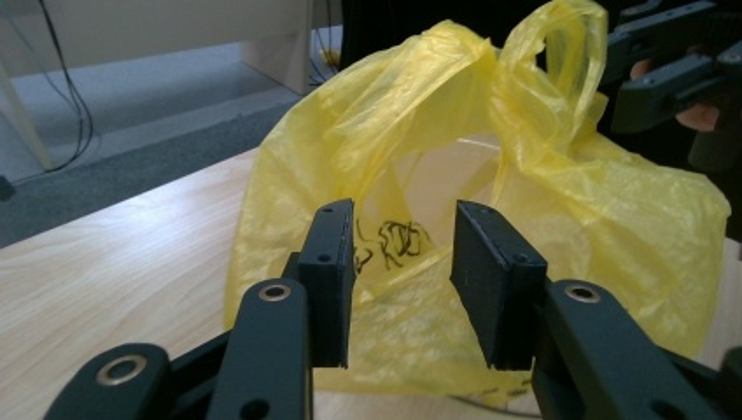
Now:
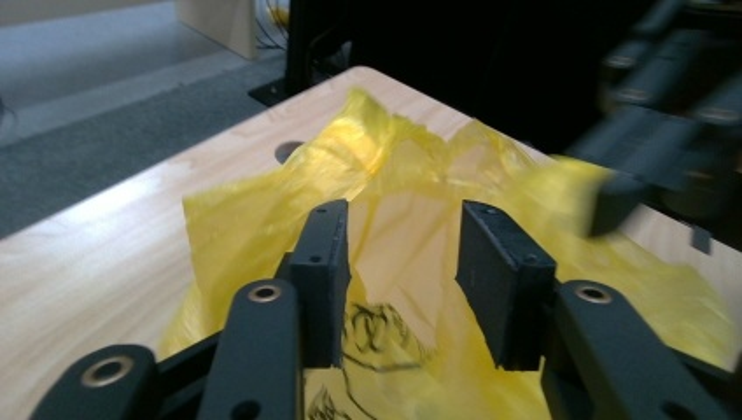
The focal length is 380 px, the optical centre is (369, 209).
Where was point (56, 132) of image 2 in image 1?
[131, 153]
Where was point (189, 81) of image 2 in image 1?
[247, 113]
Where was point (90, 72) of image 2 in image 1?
[163, 104]
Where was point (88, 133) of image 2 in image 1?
[157, 155]
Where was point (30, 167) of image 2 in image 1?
[107, 182]
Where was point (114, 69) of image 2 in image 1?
[183, 101]
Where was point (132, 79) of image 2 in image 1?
[197, 110]
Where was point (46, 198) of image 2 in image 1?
hidden
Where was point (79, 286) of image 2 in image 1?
[162, 246]
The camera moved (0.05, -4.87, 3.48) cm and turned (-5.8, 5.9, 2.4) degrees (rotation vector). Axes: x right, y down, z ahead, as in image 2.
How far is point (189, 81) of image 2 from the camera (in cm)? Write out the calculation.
Same point in image 1: (247, 113)
Lens distortion: small
Without the rotation = (247, 113) rotated by (5.8, -5.9, -2.4) degrees = (192, 72)
Parallax in y = 72 - 81 = -9 px, too small to triangulate
Estimated depth ≈ 163.6 cm
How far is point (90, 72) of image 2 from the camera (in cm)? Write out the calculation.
Same point in image 1: (163, 104)
Lens distortion: small
Without the rotation = (163, 104) rotated by (5.8, -5.9, -2.4) degrees = (95, 63)
Parallax in y = 63 - 72 = -9 px, too small to triangulate
Estimated depth ≈ 154.0 cm
